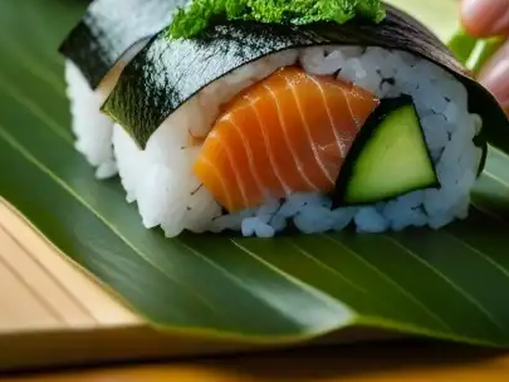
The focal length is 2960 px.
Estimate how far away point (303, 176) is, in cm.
67.7
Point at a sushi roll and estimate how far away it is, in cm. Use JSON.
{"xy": [295, 114], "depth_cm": 67.9}
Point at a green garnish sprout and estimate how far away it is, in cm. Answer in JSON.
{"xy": [273, 5], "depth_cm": 69.2}
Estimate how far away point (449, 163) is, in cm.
69.0
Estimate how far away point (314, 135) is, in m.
0.680
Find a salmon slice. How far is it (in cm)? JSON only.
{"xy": [280, 138], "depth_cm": 68.0}
